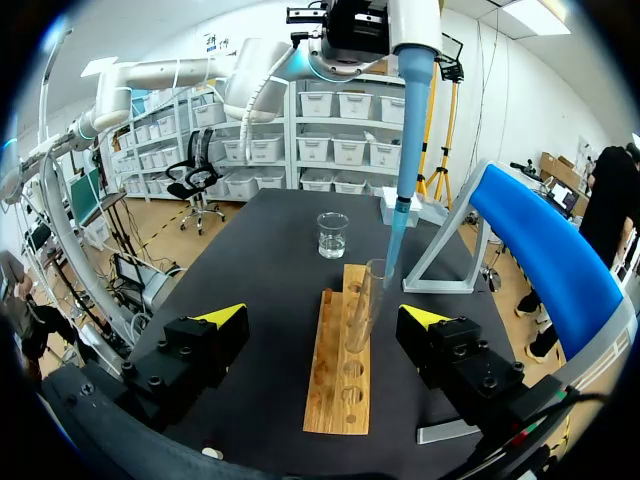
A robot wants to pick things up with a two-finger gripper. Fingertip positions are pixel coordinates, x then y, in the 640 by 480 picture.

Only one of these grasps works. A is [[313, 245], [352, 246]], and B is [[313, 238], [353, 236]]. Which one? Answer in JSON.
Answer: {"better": "B", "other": "slips"}

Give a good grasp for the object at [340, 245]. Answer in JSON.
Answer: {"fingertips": [[312, 231], [351, 233]]}

